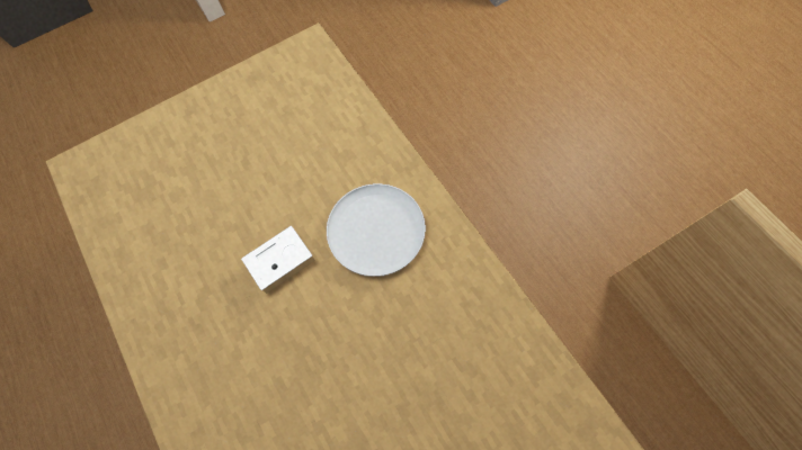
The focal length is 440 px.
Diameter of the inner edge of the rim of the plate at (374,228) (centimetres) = 24.8
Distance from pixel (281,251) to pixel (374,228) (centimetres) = 24.2
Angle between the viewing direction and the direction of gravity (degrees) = 22
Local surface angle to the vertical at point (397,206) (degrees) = 89
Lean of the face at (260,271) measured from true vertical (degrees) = 90
